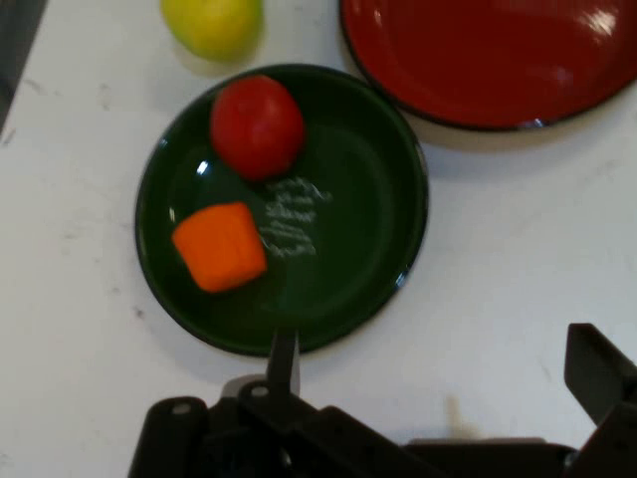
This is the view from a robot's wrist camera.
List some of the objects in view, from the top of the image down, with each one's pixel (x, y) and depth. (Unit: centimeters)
1. yellow lemon: [212, 30], 46.2 cm
2. red plate: [470, 64], 46.0 cm
3. red tomato: [258, 127], 42.8 cm
4. green plate: [342, 231], 45.2 cm
5. orange block: [221, 248], 41.2 cm

